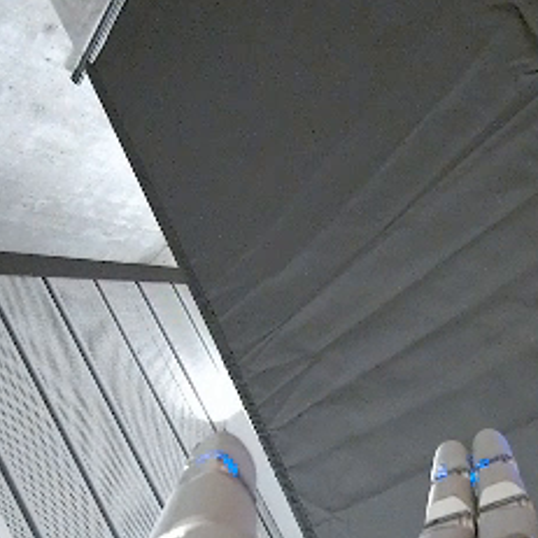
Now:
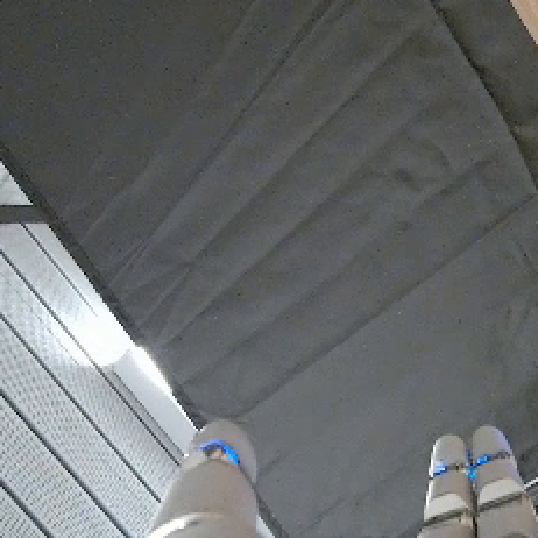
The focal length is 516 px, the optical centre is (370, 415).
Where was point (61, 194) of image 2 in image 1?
[211, 277]
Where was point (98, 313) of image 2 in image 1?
[223, 377]
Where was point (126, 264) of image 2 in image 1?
[256, 346]
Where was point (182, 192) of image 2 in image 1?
[319, 289]
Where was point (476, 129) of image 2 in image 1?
out of view
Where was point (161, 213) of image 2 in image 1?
[296, 305]
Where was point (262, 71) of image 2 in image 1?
[413, 188]
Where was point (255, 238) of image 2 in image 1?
[381, 341]
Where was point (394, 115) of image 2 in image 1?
out of view
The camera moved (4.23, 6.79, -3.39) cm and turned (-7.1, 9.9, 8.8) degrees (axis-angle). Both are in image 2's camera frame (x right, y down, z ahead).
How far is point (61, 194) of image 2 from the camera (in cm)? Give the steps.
In image 1: (211, 277)
Lens distortion: small, but non-square pixels can throw off triangulation
Estimated depth ≈ 101.2 cm
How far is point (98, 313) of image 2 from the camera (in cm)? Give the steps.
In image 1: (223, 377)
Lens distortion: small, but non-square pixels can throw off triangulation
Estimated depth ≈ 210.0 cm
